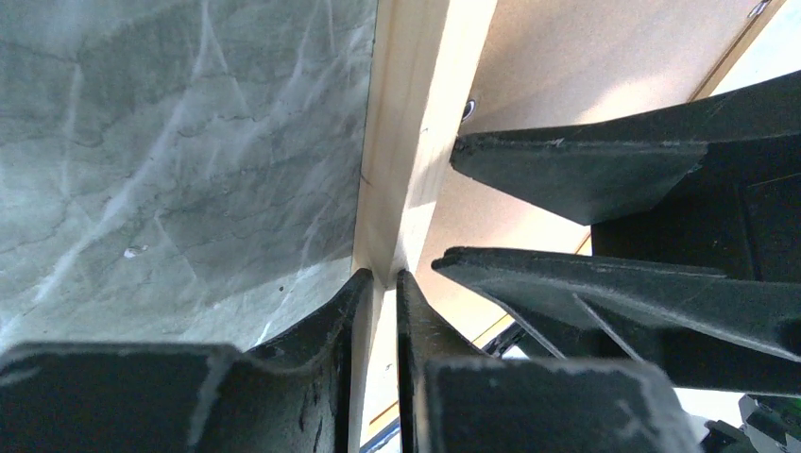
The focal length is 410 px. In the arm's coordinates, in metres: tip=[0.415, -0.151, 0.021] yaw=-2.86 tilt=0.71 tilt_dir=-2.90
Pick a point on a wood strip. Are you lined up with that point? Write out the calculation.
Wood strip: at (755, 27)
Going straight down, the gripper lands at: (359, 251)
Error right in the image ≈ 0.318 m
Error up in the image ≈ -0.003 m
Image right, in the arm's axes = (cos(yaw), sin(yaw)) = (cos(-2.86), sin(-2.86)) = (-0.961, -0.278)
Image up, in the arm's axes = (-sin(yaw), cos(yaw)) = (0.278, -0.961)
Move = error right × image right + error up × image up = 0.318 × (-0.961, -0.278) + (-0.003) × (0.278, -0.961) = (-0.306, -0.086) m
Target = tip + move = (0.415, -0.151) + (-0.306, -0.086) = (0.109, -0.237) m
Length of the move = √((-0.306)² + (-0.086)²) = 0.318 m
Lined up (within 0.02 m)? 0.318 ≥ 0.02, so no
